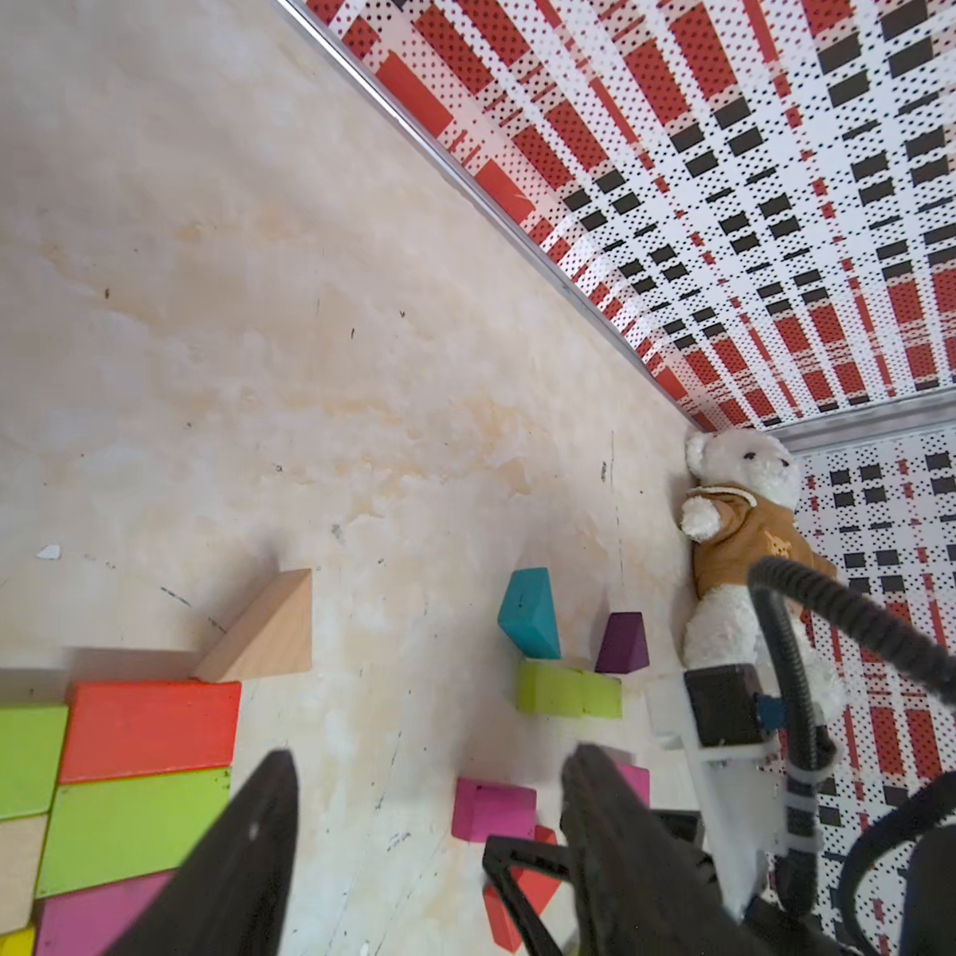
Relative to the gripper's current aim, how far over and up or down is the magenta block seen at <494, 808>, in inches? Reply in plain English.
1.4 inches to the right and 8.5 inches down to line up with the magenta block seen at <494, 808>.
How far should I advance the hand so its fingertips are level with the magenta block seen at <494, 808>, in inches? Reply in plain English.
About 5.2 inches along the axis.
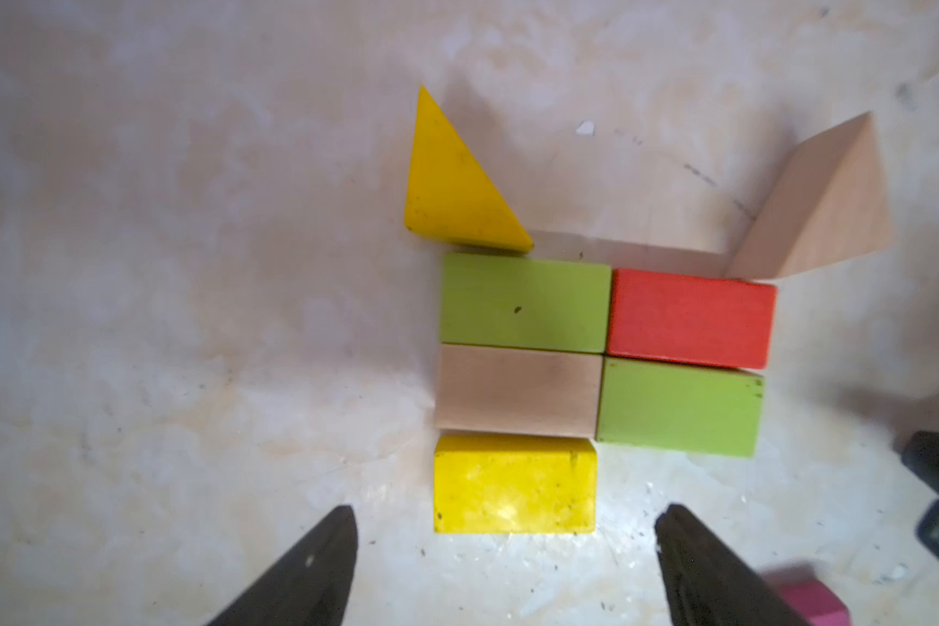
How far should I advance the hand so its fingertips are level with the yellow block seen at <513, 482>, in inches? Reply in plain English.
About 1.3 inches along the axis.
